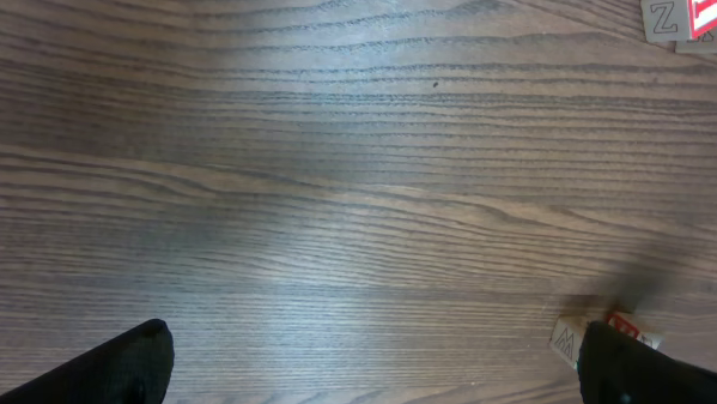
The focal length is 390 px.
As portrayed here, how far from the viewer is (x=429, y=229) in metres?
0.264

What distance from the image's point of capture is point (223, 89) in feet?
0.677

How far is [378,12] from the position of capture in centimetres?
21.2

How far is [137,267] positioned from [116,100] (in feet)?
0.307

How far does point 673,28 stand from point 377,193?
210 mm

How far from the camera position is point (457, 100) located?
0.782 feet

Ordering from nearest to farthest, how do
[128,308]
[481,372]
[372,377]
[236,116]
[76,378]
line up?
[76,378], [236,116], [128,308], [372,377], [481,372]

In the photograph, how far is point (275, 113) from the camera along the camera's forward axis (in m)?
0.216

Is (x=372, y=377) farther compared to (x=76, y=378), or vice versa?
(x=372, y=377)

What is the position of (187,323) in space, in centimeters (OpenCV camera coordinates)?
(-10.7, 7.6, 24.5)

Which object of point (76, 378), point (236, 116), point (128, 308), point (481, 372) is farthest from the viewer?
point (481, 372)

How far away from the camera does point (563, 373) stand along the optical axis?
0.347 metres

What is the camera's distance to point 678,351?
379 mm

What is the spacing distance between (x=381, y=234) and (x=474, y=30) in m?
0.136

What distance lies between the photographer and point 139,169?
21.0 centimetres

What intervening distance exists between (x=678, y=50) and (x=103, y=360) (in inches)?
13.95

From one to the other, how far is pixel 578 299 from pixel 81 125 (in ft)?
1.205

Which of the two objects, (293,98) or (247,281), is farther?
(247,281)

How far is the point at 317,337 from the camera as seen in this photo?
27.1 centimetres

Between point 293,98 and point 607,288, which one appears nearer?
point 293,98

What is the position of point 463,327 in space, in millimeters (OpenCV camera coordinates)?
(82, 98, 300)

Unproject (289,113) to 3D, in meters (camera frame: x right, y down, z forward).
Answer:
(-0.038, -0.049, 0.218)

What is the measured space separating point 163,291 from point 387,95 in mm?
177
